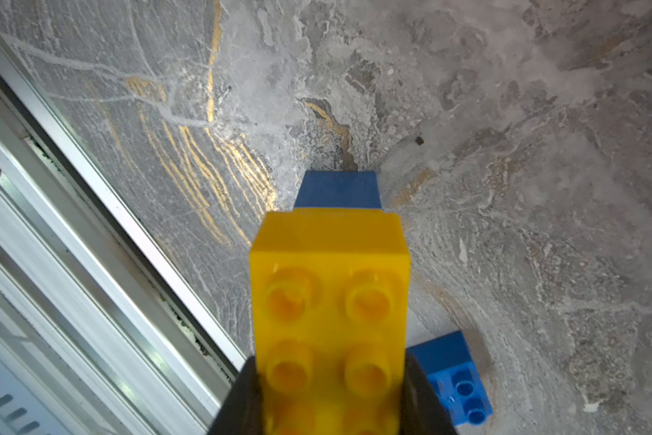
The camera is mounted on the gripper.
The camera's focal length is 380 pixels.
Suppose a light puff of air blows the small blue brick at x=454, y=379 slightly toward the camera's left. Do the small blue brick at x=454, y=379 and the long yellow lego brick at x=328, y=297 end up closer together or further apart? Answer: Closer together.
Suppose someone rolled the long yellow lego brick at x=328, y=297 directly at the small blue brick at x=454, y=379. Would it head toward the right or left of the photo? Answer: Right.
Suppose we store range-from-camera for the small blue brick at x=454, y=379 and the long yellow lego brick at x=328, y=297. Which gets the maximum of the two ranges, the long yellow lego brick at x=328, y=297 or the small blue brick at x=454, y=379? Answer: The small blue brick.
